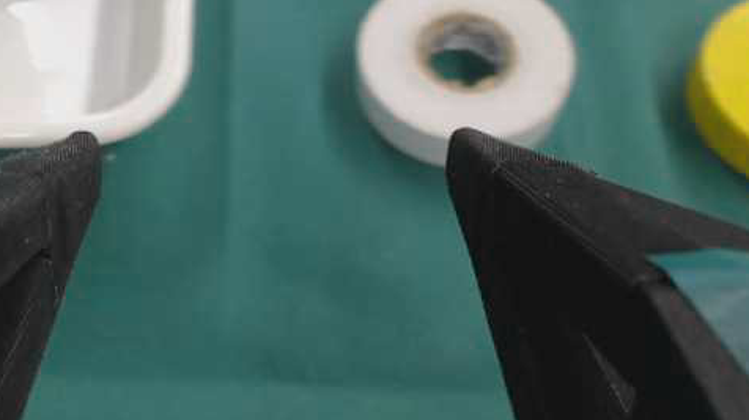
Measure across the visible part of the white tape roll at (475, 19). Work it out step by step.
True size ~ 7.9 cm
Opposite edges: (359, 85), (572, 41)
Size in pixels = sqrt((572 - 359)**2 + (85 - 41)**2) = 217 px
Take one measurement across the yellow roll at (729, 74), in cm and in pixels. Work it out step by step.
True size ~ 5.7 cm
Opposite edges: (729, 11), (729, 164)
Size in pixels = 164 - 11 = 153 px
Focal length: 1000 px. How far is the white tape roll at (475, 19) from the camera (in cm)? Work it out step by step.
Distance from the camera = focal length * true size / size in pixels = 1000 * 7.9 / 217 = 36.4 cm
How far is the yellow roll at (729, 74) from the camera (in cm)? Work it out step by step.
Distance from the camera = focal length * true size / size in pixels = 1000 * 5.7 / 153 = 37.3 cm
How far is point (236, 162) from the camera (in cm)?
35.7
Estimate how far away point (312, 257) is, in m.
0.34
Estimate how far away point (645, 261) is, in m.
0.10
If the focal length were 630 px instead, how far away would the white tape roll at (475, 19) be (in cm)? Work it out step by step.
Distance from the camera = focal length * true size / size in pixels = 630 * 7.9 / 217 = 22.9 cm
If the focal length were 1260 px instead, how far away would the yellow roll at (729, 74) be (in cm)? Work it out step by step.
Distance from the camera = focal length * true size / size in pixels = 1260 * 5.7 / 153 = 46.9 cm
